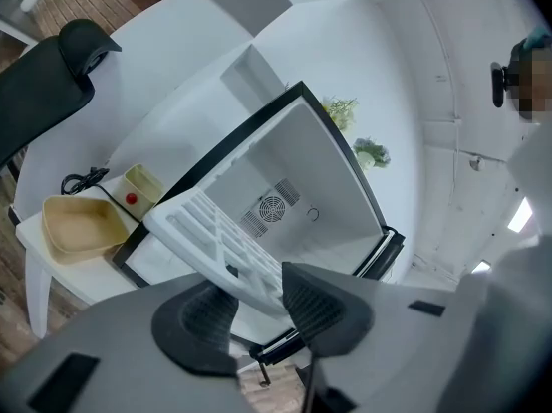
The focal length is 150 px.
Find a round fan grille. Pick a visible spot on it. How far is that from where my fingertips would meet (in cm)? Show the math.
Where the fingertips would meet: at (267, 260), depth ≈ 11.0 cm
Round fan grille: at (271, 209), depth ≈ 43.9 cm
Ahead = object depth - fingertip depth = 43.9 - 11.0 = 32.9 cm
Right of the fingertips ≈ 3.4 cm
Down from the fingertips ≈ -0.2 cm
Distance = √(ahead² + right² + down²) = √(32.9² + 3.4² + (-0.2)²) = 33.1 cm
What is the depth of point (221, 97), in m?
0.613
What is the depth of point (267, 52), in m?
0.482
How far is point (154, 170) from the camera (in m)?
0.595
